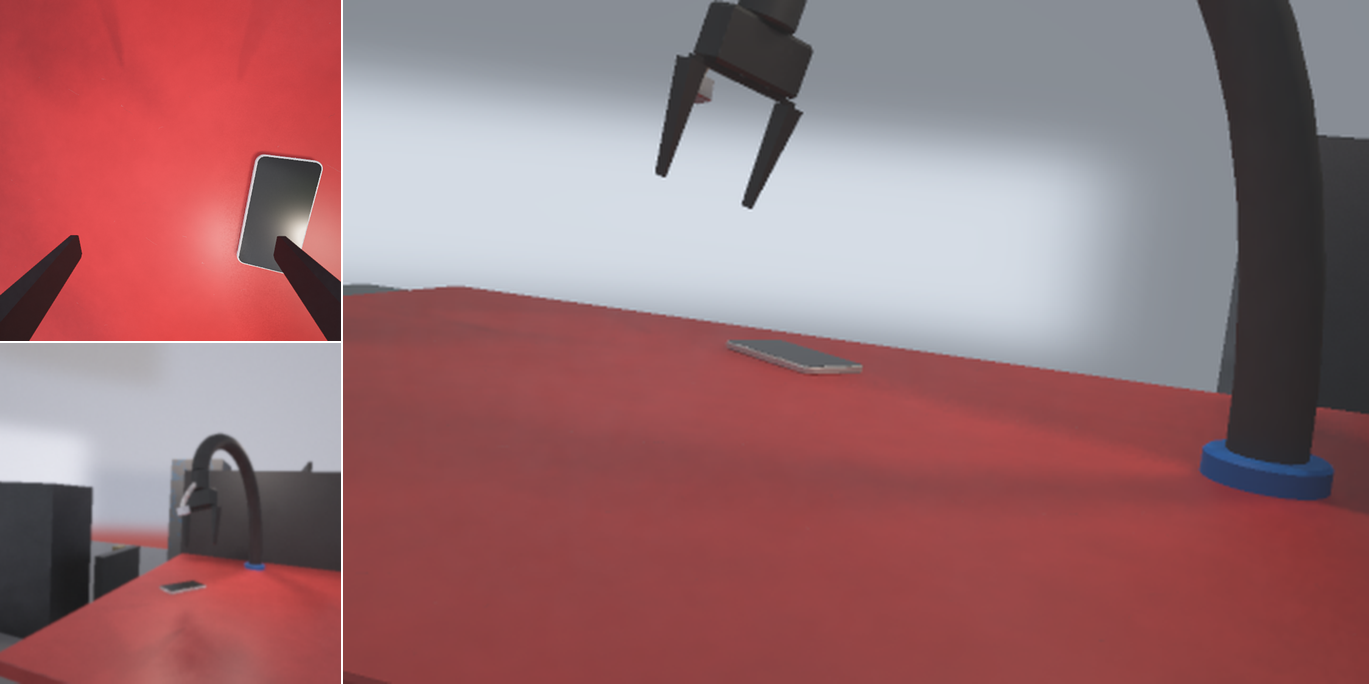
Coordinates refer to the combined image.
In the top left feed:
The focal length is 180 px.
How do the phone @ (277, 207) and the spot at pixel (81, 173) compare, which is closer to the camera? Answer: the phone @ (277, 207)
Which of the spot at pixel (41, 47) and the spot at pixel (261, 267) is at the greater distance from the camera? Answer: the spot at pixel (41, 47)
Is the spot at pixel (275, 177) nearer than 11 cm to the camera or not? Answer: no
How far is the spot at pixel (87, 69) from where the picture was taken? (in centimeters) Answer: 27.0 cm
